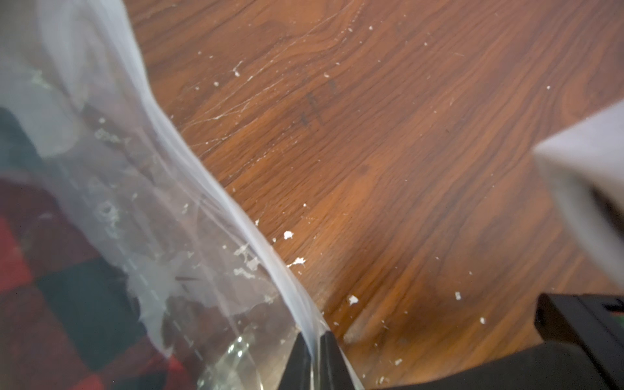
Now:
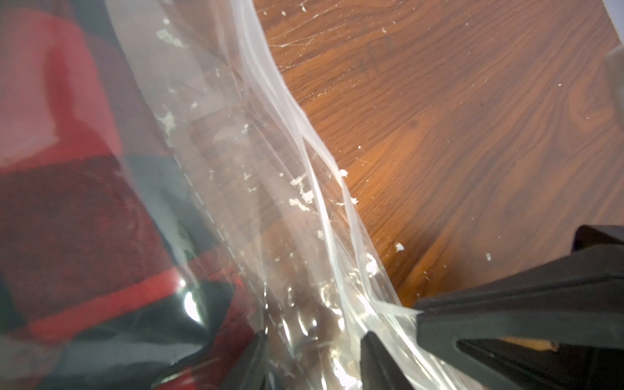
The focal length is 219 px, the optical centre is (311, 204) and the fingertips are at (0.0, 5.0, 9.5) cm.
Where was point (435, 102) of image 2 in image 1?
[389, 141]
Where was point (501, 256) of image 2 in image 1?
[473, 293]
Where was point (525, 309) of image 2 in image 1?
out of view
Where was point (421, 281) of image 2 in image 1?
[379, 331]
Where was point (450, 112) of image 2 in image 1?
[408, 148]
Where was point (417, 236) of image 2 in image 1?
[373, 286]
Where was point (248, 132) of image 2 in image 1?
[188, 212]
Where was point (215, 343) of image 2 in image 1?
out of view
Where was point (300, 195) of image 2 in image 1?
[245, 264]
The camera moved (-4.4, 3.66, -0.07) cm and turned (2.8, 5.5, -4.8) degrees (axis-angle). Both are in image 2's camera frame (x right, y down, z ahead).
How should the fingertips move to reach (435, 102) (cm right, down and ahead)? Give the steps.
Same point in image 1: (389, 141)
Lens distortion: small
Corrected for the turn = (389, 141) rotated by (-2.8, -5.5, 4.8) degrees = (370, 160)
Shift in x = 370 - 435 = -65 px
Pixels from centre = 370 - 311 = 59 px
Depth = (focal length * move right - pixels from centre * move ahead) / shift = (219 * (-4.4) - 59 * (-0.07)) / (-65) = (-963.6 - (-4.13)) / (-65) = -959.47 / (-65) = 14.8 cm
Right of the camera ≈ 8.4 cm
Down from the camera ≈ -6.5 cm
Offset = (right, down, depth) - fingertips = (8.4, -6.5, 14.8) - (0.0, 5.0, 9.5) = (8.4, -11.5, 5.3) cm
Between the fingers? no
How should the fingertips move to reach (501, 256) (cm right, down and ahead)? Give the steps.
Same point in image 1: (473, 293)
Lens distortion: small
Corrected for the turn = (473, 293) rotated by (-2.8, -5.5, 4.8) degrees = (438, 312)
Shift in x = 438 - 501 = -63 px
Pixels from centre = 438 - 311 = 127 px
Depth = (focal length * move right - pixels from centre * move ahead) / shift = (219 * (-4.4) - 127 * (-0.07)) / (-63) = (-963.6 - (-8.89)) / (-63) = -954.71 / (-63) = 15.2 cm
Right of the camera ≈ 13.2 cm
Down from the camera ≈ 3.4 cm
Offset = (right, down, depth) - fingertips = (13.2, 3.4, 15.2) - (0.0, 5.0, 9.5) = (13.2, -1.6, 5.7) cm
Between the fingers? no
